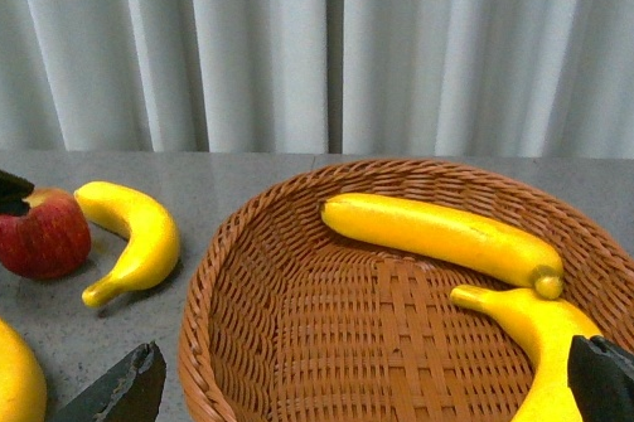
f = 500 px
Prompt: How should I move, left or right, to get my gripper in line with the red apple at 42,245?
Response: left

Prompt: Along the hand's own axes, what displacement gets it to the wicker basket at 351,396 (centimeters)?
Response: right: 1.4 cm, down: 14.2 cm, forward: 11.9 cm

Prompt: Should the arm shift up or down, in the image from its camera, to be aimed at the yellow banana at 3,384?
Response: down

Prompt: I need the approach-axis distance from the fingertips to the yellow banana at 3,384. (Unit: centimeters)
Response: about 10.5 cm

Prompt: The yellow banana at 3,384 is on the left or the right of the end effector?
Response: left

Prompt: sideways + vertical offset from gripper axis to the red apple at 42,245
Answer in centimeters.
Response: left: 20.6 cm, down: 11.8 cm

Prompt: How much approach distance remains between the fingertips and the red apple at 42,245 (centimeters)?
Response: about 23.9 cm

